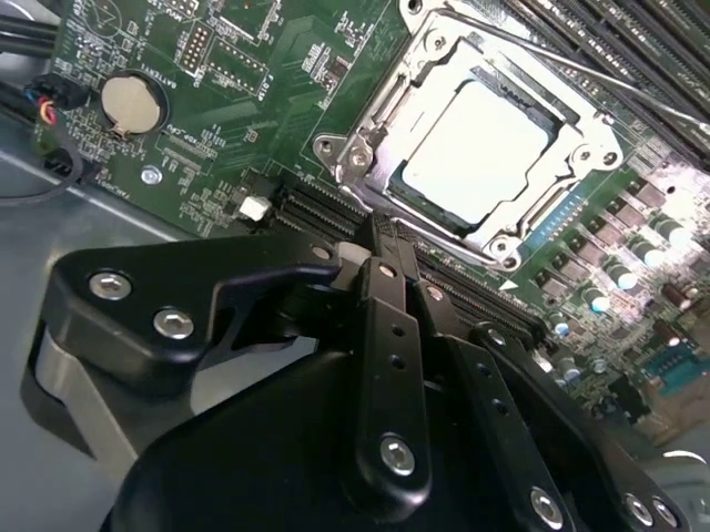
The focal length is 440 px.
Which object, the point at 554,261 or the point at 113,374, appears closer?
the point at 113,374

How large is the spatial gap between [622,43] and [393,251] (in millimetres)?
105

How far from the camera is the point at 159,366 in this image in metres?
0.07

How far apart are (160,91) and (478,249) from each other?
13.6 centimetres

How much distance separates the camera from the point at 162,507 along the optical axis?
0.05 m

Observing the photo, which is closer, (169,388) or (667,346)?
(169,388)

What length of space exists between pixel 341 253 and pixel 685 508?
18.0 centimetres

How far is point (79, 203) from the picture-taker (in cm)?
16.5

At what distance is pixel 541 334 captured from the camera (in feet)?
0.66

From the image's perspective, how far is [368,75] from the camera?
0.503 ft

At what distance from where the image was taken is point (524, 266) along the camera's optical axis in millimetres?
193

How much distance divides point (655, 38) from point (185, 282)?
0.17m

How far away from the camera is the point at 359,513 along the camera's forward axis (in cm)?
5.9

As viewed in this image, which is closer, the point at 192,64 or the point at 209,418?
the point at 209,418

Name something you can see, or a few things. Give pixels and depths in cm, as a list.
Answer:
- coin battery (132, 102): 15.3 cm
- cpu cover (389, 109): 15.4 cm
- thin metal lever rod (621, 83): 15.2 cm

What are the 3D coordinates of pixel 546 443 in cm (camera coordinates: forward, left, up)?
(9.6, -4.2, -3.9)

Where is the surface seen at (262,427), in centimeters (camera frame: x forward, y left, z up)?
(6.5, 1.3, -2.4)

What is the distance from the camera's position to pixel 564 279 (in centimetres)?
19.5
